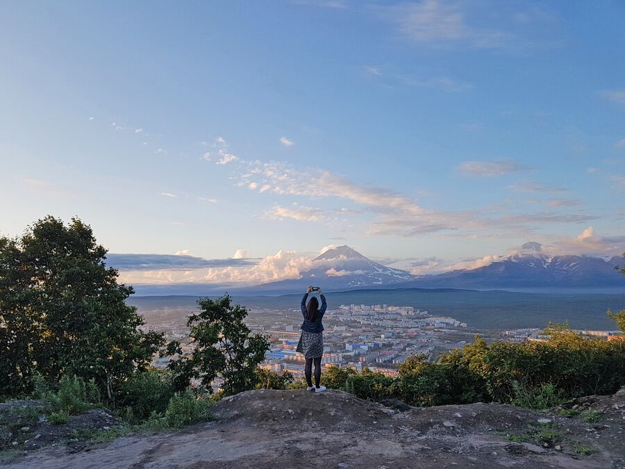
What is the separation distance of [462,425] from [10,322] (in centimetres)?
1642

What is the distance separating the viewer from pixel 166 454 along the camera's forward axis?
641cm

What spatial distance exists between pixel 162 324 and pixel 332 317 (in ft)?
139

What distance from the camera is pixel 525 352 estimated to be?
11.5m

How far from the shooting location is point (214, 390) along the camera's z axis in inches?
556

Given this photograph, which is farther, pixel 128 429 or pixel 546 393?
pixel 546 393

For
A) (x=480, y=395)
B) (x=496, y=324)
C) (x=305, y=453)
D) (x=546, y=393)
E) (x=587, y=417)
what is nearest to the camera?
(x=305, y=453)

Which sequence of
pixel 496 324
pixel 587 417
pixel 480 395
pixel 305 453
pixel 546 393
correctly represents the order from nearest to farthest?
1. pixel 305 453
2. pixel 587 417
3. pixel 546 393
4. pixel 480 395
5. pixel 496 324

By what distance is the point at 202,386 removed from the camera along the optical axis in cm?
1325

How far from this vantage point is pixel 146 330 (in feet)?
61.4

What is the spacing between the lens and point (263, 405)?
930 cm

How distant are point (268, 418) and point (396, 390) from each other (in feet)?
19.7

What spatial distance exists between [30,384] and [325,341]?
31717mm

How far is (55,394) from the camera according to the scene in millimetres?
10461

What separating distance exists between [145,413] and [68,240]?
9.86m

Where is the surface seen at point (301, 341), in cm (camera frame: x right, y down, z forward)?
(-31, 312, 1011)

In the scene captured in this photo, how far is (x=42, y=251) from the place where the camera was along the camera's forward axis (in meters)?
15.2

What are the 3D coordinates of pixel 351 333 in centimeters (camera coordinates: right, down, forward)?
(583, 1503, 5238)

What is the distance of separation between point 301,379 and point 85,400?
30.5 feet

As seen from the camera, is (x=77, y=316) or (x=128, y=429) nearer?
(x=128, y=429)

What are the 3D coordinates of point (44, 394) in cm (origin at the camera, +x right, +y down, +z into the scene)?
(-736, 438, 948)

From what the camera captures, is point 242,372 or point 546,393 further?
point 242,372

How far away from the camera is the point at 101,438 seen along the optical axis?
7.65 m
